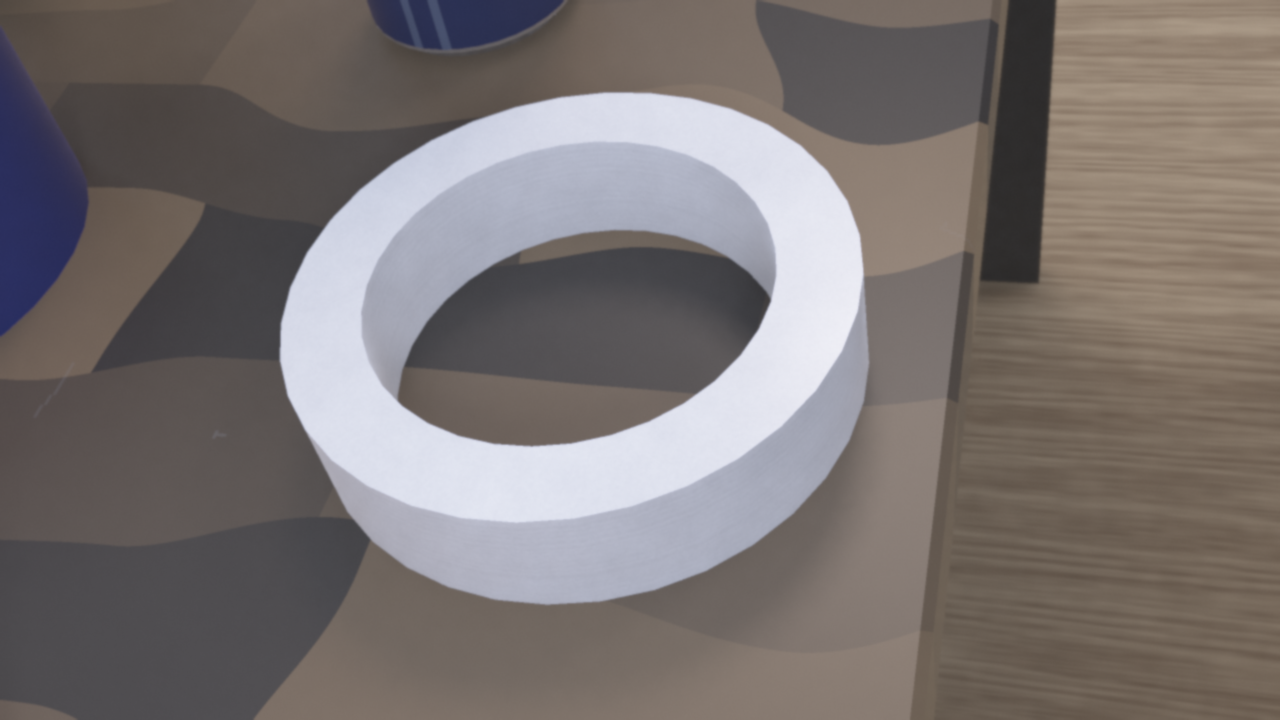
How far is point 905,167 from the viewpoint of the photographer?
308 millimetres

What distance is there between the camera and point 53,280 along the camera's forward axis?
1.069 feet

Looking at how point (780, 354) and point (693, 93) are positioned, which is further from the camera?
point (693, 93)

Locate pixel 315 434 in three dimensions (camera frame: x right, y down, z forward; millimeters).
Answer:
(-55, 13, 252)

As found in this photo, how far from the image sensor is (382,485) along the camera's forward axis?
9.53 inches

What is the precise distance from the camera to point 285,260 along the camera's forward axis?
1.048ft

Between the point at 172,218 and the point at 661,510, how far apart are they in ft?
0.519

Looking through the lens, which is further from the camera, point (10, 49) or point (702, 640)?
point (10, 49)

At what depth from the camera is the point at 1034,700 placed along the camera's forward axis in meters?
0.949

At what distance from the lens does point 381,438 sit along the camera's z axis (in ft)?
0.816

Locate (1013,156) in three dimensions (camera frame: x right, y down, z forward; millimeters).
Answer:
(275, -150, 1093)

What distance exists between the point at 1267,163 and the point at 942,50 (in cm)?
101.4

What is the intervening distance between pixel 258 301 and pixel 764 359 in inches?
4.75

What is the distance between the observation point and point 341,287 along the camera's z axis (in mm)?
275

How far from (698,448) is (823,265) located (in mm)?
44

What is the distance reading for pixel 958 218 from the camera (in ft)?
0.971

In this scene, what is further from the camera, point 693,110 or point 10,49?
point 10,49

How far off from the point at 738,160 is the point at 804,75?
6.1cm

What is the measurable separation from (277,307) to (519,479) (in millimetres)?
96

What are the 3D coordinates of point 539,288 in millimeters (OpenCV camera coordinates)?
(-20, -15, 301)

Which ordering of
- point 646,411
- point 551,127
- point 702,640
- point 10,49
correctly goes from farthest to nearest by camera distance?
point 10,49
point 551,127
point 646,411
point 702,640

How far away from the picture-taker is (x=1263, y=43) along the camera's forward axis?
1.334 meters

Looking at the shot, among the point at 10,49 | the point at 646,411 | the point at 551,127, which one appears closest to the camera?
the point at 646,411
